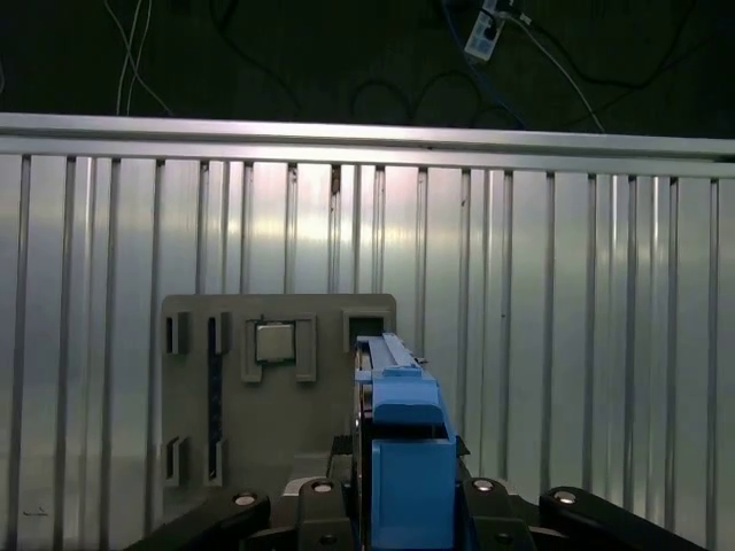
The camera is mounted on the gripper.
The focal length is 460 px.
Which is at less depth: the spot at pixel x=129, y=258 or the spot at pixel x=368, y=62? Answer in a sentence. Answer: The nearer one is the spot at pixel x=129, y=258.
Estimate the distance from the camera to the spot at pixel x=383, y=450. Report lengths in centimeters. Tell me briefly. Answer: Depth: 11.3 cm.
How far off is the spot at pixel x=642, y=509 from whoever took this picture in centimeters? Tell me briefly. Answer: 42.1 cm, roughly.
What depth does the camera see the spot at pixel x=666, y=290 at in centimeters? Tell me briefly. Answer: About 42.6 cm.
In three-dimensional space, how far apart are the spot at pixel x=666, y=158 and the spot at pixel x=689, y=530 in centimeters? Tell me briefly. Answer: Roughly 35.1 cm.
